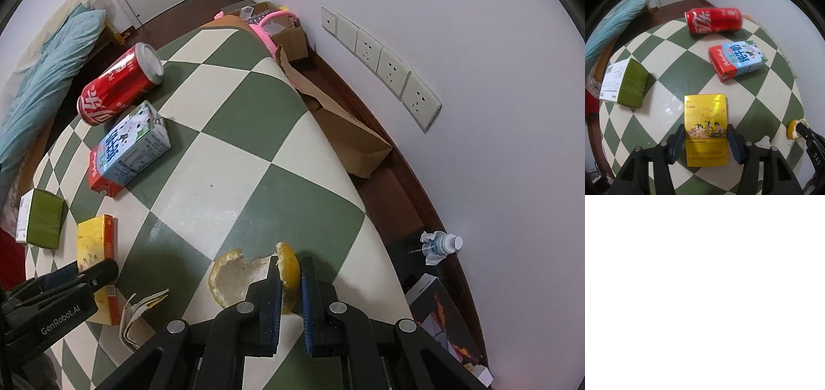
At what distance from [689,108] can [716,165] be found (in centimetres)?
8.7

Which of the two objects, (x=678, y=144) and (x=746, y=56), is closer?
(x=678, y=144)

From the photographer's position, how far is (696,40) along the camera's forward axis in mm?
169

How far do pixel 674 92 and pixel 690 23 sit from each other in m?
0.14

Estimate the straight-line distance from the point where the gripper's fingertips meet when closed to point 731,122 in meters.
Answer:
0.04

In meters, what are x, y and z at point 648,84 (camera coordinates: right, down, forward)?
(-0.109, -0.032, 0.150)

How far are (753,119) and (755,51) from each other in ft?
0.36

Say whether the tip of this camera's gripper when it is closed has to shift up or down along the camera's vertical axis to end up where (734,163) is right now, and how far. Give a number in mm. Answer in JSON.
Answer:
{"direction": "down", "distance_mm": 65}

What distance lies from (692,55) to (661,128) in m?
0.14

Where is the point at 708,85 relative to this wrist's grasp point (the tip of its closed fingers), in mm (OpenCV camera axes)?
(4, -60, 16)

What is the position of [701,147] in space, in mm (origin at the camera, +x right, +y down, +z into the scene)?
(-6, 58, 109)

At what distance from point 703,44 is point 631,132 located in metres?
0.23

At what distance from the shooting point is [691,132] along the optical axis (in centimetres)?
11.2

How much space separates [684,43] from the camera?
0.17 meters

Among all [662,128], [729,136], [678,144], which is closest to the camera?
[678,144]

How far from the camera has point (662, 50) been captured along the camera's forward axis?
165mm

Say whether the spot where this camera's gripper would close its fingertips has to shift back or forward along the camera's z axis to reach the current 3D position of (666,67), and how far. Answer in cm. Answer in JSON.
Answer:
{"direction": "forward", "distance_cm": 2.6}

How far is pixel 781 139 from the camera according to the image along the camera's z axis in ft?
0.41

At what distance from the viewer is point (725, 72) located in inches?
4.76

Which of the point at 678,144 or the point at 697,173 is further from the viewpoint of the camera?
the point at 697,173

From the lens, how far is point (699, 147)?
4.27 inches

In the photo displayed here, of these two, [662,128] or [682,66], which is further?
[682,66]

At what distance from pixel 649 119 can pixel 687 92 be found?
0.08 metres

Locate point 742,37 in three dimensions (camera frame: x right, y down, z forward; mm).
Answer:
(88, -155, 171)

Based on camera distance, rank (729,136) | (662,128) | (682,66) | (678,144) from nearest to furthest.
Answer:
(678,144)
(729,136)
(662,128)
(682,66)

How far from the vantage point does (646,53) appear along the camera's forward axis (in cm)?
16.7

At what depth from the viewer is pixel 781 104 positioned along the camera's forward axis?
139mm
